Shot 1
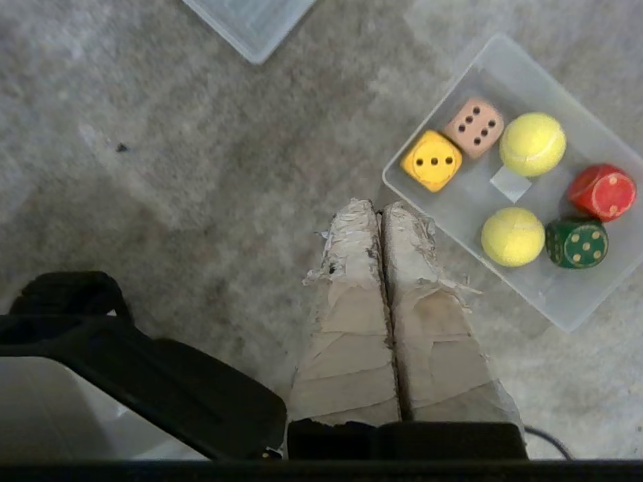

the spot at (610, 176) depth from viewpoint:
0.425 meters
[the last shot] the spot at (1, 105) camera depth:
0.522 meters
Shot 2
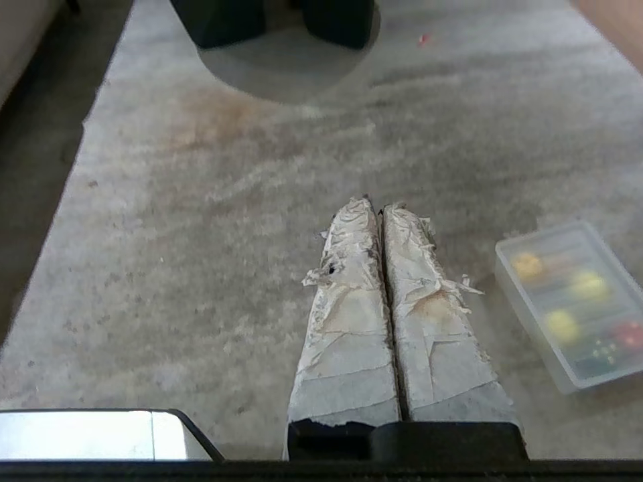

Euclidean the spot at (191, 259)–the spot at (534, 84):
0.968 meters
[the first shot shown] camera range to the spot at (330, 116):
0.488 meters
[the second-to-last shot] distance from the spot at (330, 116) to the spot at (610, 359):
0.447 meters
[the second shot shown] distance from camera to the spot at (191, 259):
0.895 meters
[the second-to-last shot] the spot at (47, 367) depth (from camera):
0.298 meters
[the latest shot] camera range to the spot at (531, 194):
0.891 meters
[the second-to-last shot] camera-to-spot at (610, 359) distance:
0.509 meters
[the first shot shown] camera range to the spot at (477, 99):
0.418 meters
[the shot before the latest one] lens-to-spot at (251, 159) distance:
0.505 meters
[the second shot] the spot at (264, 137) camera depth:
1.100 meters
